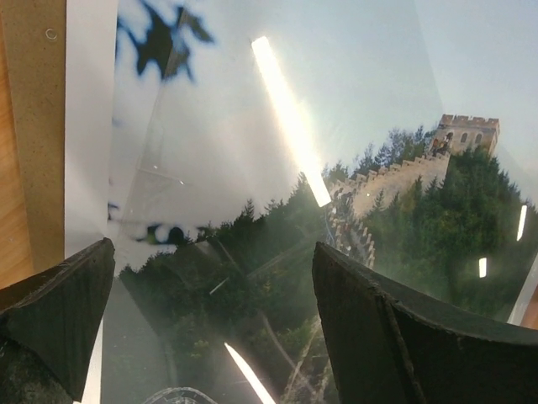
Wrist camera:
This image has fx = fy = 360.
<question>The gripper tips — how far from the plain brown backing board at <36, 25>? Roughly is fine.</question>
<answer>~10 cm</answer>
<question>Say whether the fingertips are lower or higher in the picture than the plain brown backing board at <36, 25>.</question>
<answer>lower</answer>
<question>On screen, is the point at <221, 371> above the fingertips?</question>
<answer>no</answer>
